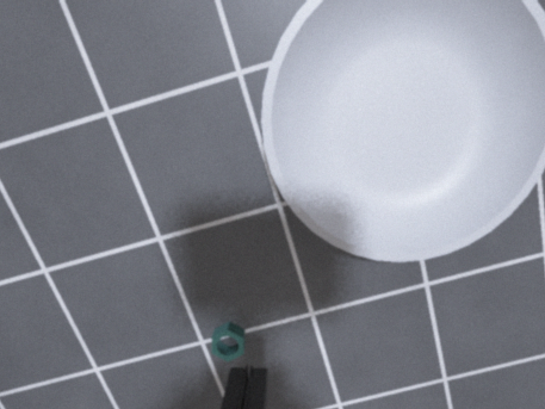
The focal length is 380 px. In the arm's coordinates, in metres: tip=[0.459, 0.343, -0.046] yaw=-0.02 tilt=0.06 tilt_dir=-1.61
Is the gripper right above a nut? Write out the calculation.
Nut: at (224, 348)
Where the gripper would land: (259, 306)
Offset right in the picture ≈ -0.015 m
Offset up in the picture ≈ -0.018 m
Picture right, in the arm's axes = (cos(yaw), sin(yaw)) = (cos(-0.02), sin(-0.02)) = (1.000, -0.020)
Picture up, in the arm's axes = (-sin(yaw), cos(yaw)) = (0.020, 1.000)
Move = offset right × picture right + offset up × picture up = -0.015 × (1.000, -0.020) + (-0.018) × (0.020, 1.000) = (-0.015, -0.018) m
New position = tip + move = (0.459, 0.343) + (-0.015, -0.018) = (0.444, 0.325) m
Length of the move = √((-0.015)² + (-0.018)²) = 0.023 m
Lined up (within 0.02 m)? 0.023 ≥ 0.02, so no
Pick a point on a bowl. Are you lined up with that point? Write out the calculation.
Bowl: at (412, 119)
Where the gripper would land: (259, 306)
Offset right in the picture ≈ 0.053 m
Offset up in the picture ≈ 0.074 m
Picture right, in the arm's axes = (cos(yaw), sin(yaw)) = (cos(-0.02), sin(-0.02)) = (1.000, -0.020)
Picture up, in the arm's axes = (-sin(yaw), cos(yaw)) = (0.020, 1.000)
Move = offset right × picture right + offset up × picture up = 0.053 × (1.000, -0.020) + 0.074 × (0.020, 1.000) = (0.054, 0.073) m
New position = tip + move = (0.459, 0.343) + (0.054, 0.073) = (0.513, 0.416) m
Length of the move = √(0.054² + 0.073²) = 0.091 m
Lined up (within 0.02 m)? 0.091 ≥ 0.02, so no
